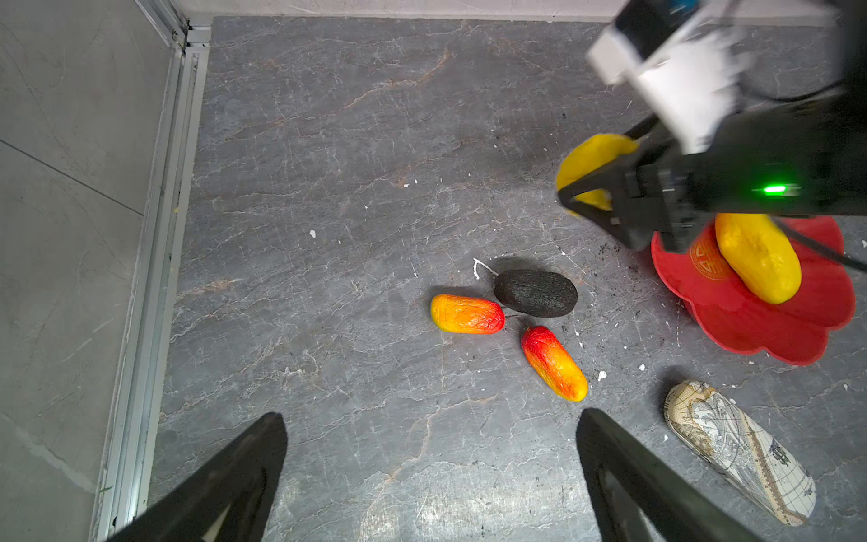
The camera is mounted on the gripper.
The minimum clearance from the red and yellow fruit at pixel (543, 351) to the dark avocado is 1.1 centimeters.
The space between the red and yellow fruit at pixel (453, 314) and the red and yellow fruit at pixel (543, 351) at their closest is 2.7 centimeters.
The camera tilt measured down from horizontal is 76°.
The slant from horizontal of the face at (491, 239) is 0°.
